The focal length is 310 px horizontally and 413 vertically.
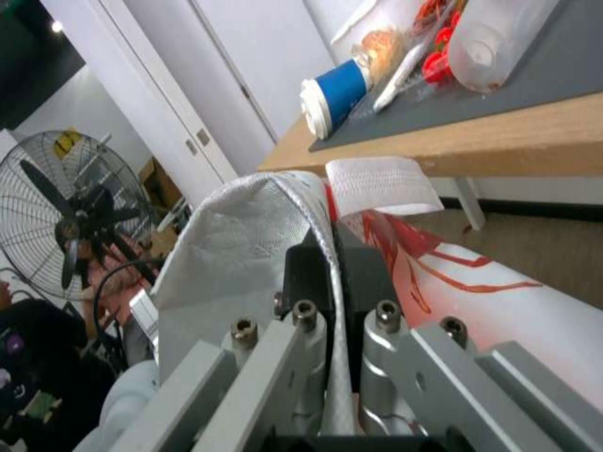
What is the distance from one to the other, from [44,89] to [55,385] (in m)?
4.516

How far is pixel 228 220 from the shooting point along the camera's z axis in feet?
0.506

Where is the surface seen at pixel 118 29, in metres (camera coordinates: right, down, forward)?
(-0.585, -0.469, 0.953)

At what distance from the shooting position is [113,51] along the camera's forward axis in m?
1.002

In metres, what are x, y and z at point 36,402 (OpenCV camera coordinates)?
(-1.019, 0.501, 1.151)

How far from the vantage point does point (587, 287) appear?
0.825 metres

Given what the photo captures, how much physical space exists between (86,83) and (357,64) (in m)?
5.227

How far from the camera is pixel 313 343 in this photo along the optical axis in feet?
0.294

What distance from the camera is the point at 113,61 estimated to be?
104.6cm

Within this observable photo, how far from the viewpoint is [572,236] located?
0.931m

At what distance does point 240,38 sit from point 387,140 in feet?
3.377

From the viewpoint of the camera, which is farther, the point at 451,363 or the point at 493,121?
the point at 493,121

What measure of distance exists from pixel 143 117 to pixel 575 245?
1.495m

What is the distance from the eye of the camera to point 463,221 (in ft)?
4.239

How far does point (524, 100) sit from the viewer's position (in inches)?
9.12

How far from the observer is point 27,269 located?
3.597ft

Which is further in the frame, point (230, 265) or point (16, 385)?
point (16, 385)

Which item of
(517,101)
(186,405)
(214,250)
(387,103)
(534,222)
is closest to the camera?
(186,405)

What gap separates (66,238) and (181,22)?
0.730 meters

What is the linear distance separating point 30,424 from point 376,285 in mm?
1558

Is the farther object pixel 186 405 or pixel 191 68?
pixel 191 68

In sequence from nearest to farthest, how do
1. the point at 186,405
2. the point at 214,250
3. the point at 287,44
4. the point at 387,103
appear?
the point at 186,405 < the point at 214,250 < the point at 387,103 < the point at 287,44

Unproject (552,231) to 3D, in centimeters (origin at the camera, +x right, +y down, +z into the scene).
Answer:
(81.4, 1.2, 98.4)
